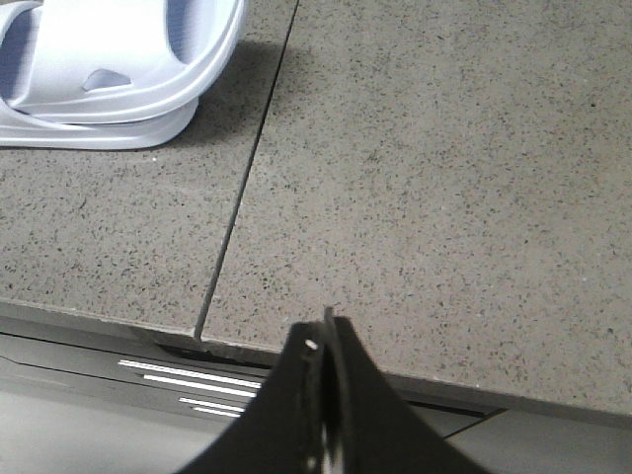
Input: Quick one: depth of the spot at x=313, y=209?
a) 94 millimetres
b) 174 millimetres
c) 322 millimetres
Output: c
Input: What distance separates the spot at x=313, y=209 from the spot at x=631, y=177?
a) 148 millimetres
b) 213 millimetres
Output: b
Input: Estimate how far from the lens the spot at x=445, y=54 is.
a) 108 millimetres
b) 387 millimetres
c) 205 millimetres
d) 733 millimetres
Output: b
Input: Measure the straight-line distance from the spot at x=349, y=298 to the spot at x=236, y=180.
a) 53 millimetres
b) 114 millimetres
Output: b
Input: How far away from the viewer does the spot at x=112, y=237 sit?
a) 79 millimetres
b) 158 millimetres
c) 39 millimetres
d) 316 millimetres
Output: d
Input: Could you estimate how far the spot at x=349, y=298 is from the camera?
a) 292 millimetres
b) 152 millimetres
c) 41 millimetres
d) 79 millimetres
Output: a
